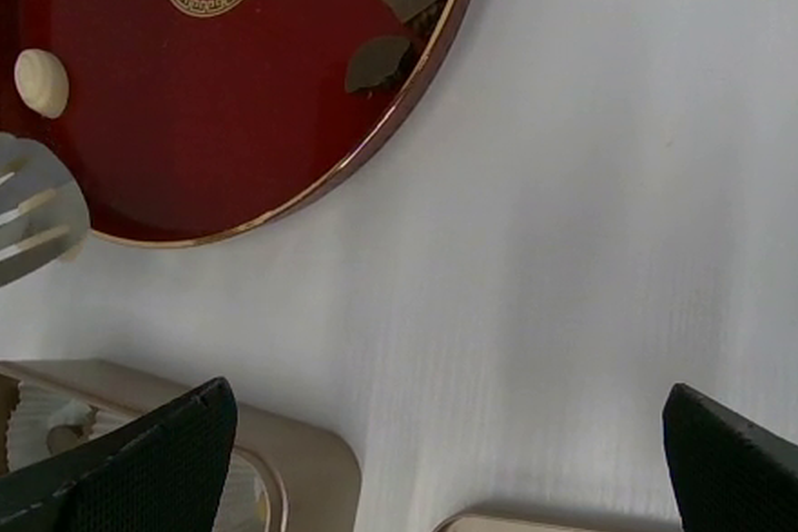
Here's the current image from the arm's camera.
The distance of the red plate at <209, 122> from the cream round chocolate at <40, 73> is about 112 millimetres.
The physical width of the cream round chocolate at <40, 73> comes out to 27 millimetres.
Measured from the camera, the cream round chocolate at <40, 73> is 371 millimetres away.
